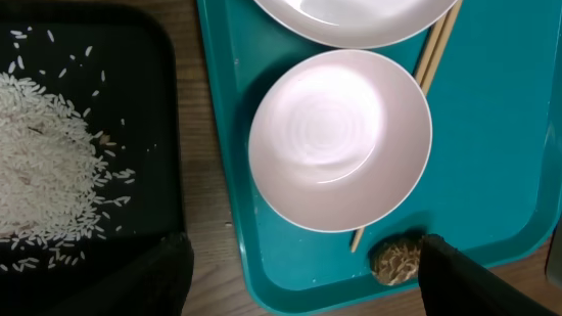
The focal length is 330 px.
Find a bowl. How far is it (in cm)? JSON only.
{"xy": [339, 147], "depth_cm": 25.0}
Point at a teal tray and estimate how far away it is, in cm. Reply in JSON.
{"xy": [484, 199], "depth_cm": 30.9}
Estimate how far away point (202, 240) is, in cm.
25.6
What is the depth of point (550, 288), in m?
0.37
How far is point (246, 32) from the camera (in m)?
0.22
